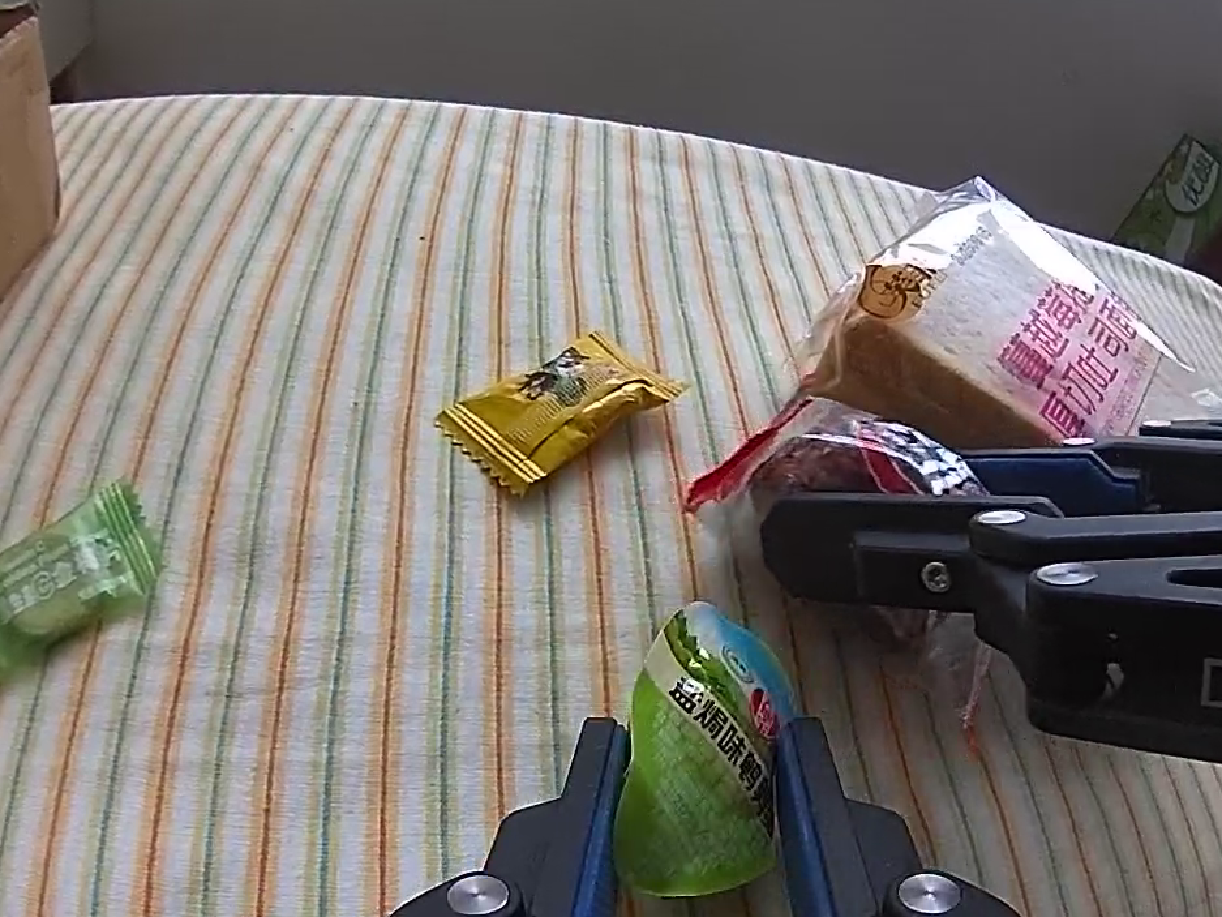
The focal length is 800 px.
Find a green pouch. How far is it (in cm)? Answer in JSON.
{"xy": [714, 702], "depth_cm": 11.0}
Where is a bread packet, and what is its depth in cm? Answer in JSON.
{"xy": [974, 330], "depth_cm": 17.4}
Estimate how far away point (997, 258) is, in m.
0.189
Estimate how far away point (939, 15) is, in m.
0.584
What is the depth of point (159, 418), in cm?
13.3
